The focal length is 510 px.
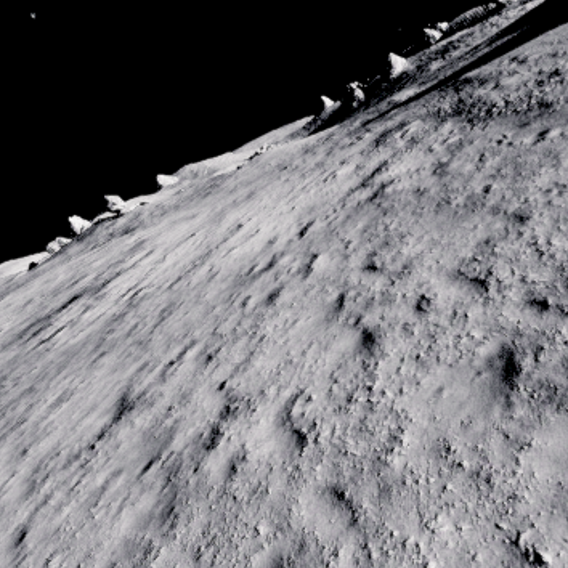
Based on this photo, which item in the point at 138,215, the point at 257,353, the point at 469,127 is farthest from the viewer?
the point at 138,215

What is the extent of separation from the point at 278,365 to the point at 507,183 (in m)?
6.86

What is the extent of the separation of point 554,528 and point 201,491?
4.73 meters

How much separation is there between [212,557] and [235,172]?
3786 cm

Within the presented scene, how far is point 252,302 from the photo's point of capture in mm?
12839

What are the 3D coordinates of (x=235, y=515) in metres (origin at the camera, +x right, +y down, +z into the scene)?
(-0.65, 3.07, 6.96)

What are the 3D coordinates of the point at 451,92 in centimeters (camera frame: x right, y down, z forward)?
(815, -937, 2464)

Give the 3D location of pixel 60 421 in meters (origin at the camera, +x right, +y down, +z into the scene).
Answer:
(-5.22, 3.17, 12.09)

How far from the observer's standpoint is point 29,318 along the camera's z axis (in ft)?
73.9

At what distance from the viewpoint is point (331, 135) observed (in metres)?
34.7

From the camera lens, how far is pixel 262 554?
623 centimetres

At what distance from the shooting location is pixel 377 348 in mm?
8690

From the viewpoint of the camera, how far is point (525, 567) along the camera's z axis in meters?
4.75

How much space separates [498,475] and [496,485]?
0.41ft

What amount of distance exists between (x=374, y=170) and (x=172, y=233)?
521 inches

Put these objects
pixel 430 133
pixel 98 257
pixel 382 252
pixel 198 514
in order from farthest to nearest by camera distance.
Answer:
1. pixel 98 257
2. pixel 430 133
3. pixel 382 252
4. pixel 198 514

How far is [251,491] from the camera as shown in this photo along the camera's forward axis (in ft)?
23.6

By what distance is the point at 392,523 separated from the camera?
576 cm

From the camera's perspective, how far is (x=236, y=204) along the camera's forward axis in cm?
2592

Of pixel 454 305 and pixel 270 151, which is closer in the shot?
pixel 454 305

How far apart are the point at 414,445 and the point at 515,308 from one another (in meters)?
2.86

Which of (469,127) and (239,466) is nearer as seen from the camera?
(239,466)

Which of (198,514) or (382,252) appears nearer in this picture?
(198,514)
